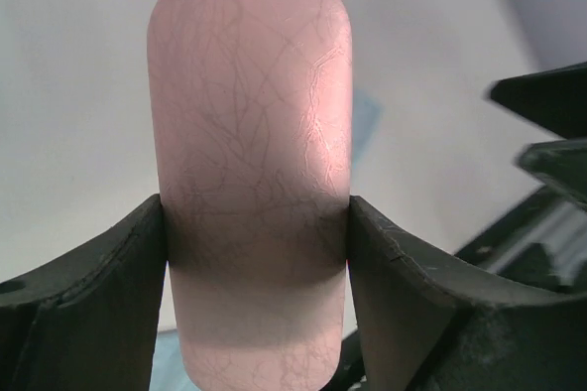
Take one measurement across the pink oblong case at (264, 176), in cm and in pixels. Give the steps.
Real span ≈ 5.9 cm
Endpoints: (159, 176), (349, 176)
Apparent span = 349 - 159 = 190 px
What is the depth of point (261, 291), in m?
0.129
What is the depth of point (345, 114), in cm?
12.9
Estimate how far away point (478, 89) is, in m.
0.529
